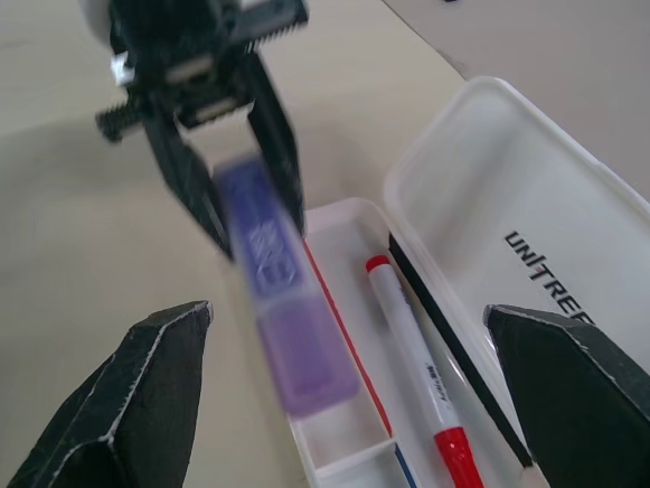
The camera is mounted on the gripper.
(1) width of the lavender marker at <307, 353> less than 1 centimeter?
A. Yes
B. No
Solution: B
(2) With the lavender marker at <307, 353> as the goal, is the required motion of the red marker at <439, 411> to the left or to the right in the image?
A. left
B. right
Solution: A
